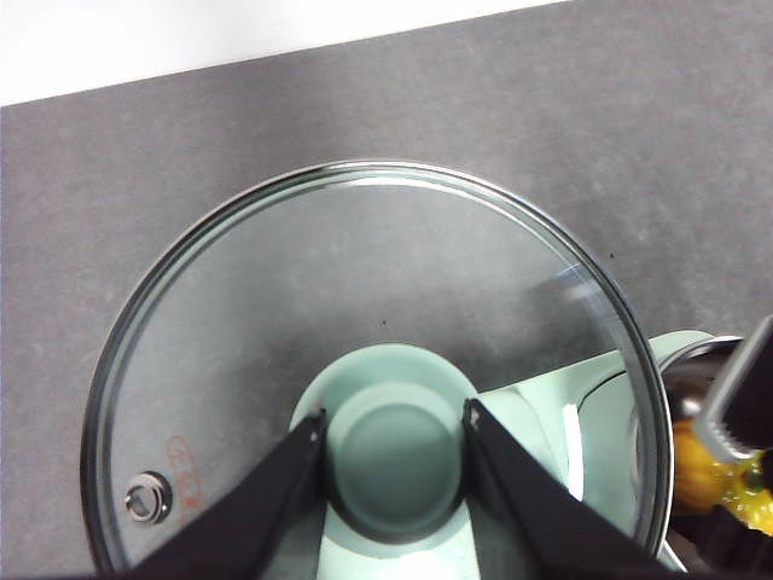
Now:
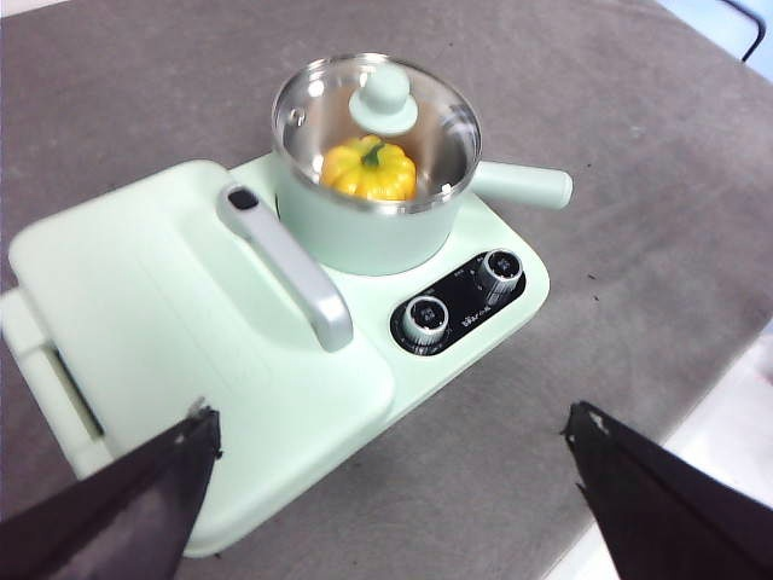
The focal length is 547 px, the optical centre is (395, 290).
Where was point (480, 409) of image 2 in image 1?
out of view
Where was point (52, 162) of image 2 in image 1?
[329, 274]
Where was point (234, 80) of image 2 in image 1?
[532, 197]
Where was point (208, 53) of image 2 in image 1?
[510, 151]
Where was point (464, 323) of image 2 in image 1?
out of view
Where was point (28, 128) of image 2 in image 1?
[310, 220]
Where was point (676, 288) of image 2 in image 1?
out of view
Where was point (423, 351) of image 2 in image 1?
out of view
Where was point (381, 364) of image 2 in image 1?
out of view
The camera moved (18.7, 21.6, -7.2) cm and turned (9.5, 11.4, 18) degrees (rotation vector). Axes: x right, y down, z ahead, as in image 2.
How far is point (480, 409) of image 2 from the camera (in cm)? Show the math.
Same point in image 1: out of view, so can't triangulate
Depth ≈ 45.8 cm
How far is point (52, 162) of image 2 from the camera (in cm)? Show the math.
Same point in image 1: (329, 274)
Lens distortion: small
With the camera's turn undone = (329, 274) rotated by (-9.5, -11.4, -18) degrees = (227, 406)
Disparity in y = 406 - 162 = 244 px
Pixels from centre = 406 - 290 = 116 px
Depth = (focal length * move down - pixels from centre * move ahead) / disparity = (547 * 21.6 - 116 * (-7.2)) / 244 = (11815.2 - (-835.2)) / 244 = 12650.4 / 244 = 51.8 cm
